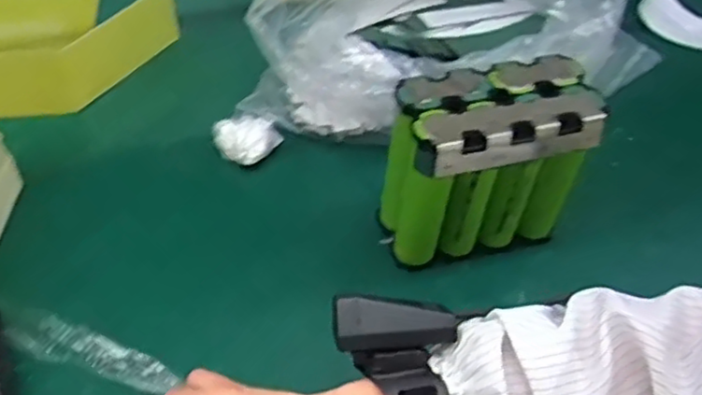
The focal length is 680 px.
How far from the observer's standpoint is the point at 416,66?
60.0cm

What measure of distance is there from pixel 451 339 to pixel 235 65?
17.60 inches

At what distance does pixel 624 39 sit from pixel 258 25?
0.409 m

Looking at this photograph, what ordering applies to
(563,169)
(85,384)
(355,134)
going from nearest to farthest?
(85,384) → (563,169) → (355,134)

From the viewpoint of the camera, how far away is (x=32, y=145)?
0.597m

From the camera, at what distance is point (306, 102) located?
0.628m

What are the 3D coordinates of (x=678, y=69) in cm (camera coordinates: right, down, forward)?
(35.2, -13.7, 74.9)

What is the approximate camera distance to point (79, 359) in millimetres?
457

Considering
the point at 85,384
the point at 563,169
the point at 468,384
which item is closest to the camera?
the point at 468,384

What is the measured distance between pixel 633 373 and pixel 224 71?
511 mm

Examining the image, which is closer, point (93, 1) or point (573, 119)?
point (573, 119)

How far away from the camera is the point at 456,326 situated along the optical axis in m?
0.403

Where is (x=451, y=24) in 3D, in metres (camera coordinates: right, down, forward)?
(0.104, -0.179, 0.715)

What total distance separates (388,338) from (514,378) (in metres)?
0.073

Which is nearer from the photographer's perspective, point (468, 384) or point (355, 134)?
point (468, 384)

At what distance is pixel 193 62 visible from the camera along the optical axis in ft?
2.357

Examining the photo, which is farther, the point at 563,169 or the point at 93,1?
the point at 93,1

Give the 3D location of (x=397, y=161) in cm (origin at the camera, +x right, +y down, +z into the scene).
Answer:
(3.4, -2.7, 50.2)

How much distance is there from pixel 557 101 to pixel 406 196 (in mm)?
128

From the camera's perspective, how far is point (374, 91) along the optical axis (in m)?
0.546

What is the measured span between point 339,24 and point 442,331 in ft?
1.205

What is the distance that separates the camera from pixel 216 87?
719mm

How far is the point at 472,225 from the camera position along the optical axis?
1.719ft
